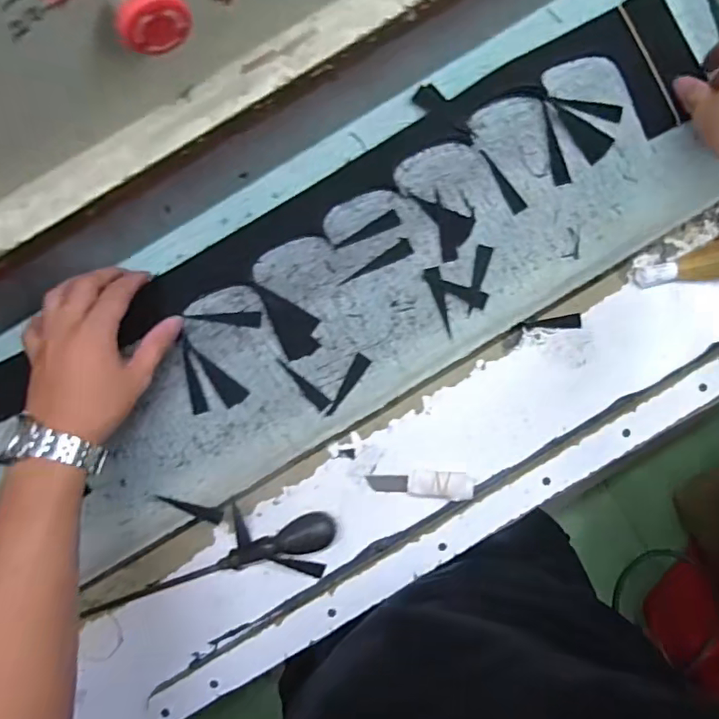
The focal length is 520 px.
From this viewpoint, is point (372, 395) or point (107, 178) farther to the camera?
point (372, 395)

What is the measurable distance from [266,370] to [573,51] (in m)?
0.417

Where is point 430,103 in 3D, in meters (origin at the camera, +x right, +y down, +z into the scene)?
(0.068, -0.240, 0.491)

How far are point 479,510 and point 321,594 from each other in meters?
0.177

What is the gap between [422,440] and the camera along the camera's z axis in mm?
520

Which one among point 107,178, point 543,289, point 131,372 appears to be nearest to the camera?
point 107,178

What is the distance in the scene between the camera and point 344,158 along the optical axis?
1.636 feet

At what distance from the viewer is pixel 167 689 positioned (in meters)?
0.519

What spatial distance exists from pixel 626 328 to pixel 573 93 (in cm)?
23.1

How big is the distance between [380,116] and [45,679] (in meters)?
0.516

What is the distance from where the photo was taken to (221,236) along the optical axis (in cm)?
50.1

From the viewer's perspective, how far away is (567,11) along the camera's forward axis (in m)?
0.484

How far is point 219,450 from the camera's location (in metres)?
0.502

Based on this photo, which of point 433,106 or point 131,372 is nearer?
point 131,372

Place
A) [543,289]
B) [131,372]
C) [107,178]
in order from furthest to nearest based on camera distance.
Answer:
[543,289] > [131,372] > [107,178]

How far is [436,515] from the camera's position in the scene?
51.7 centimetres

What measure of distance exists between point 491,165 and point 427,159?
0.060 meters

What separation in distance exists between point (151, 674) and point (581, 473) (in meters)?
0.476

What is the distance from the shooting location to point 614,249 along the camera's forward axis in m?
0.477

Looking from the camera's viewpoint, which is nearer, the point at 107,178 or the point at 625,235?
the point at 107,178

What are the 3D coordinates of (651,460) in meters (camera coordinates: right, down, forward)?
(0.899, 0.313, 1.524)

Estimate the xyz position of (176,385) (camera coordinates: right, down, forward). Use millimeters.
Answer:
(-173, 26, 506)

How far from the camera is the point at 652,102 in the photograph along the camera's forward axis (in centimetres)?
47.6
